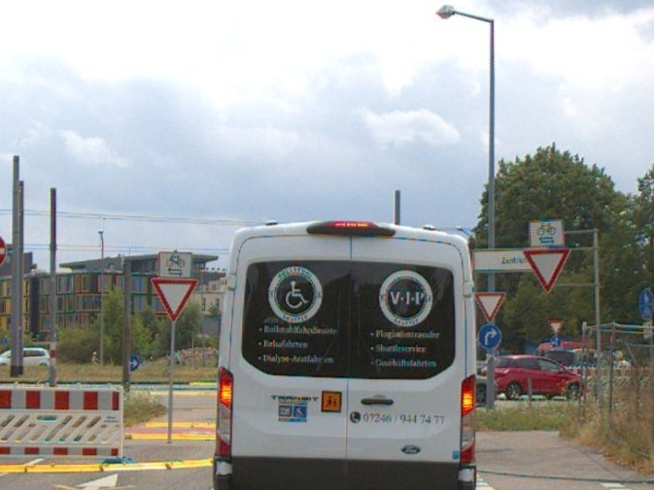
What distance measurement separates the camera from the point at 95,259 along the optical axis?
25.0 metres

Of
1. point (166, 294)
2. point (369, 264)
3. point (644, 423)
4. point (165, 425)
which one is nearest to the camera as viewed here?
point (369, 264)

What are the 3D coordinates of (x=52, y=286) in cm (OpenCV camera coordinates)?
(-436, 64, 2507)

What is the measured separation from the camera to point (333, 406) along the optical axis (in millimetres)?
11272

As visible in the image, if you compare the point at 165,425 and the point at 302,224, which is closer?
the point at 302,224

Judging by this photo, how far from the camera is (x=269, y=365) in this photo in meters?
11.2

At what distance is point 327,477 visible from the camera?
11.1m

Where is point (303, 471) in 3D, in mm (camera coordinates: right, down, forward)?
(-167, 1530, 11079)

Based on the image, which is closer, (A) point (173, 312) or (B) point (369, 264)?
(B) point (369, 264)

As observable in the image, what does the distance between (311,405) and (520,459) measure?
1320 cm

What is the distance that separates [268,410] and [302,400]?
0.25 metres

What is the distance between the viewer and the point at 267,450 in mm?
11085

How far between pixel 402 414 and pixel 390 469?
383 millimetres

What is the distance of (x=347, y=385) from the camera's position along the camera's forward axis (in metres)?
11.2

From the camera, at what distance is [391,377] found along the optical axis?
11.2 meters

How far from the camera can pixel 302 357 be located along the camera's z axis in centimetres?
1118

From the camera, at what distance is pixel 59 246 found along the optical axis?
1228 inches

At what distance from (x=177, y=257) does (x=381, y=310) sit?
55.3 feet

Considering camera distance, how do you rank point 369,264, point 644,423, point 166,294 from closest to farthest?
point 369,264
point 644,423
point 166,294

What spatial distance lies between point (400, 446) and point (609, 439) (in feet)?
48.8

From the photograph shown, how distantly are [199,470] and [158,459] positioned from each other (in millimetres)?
1496

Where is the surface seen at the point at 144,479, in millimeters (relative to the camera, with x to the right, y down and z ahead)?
(-2339, 2861, 19920)

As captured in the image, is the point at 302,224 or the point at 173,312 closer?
the point at 302,224
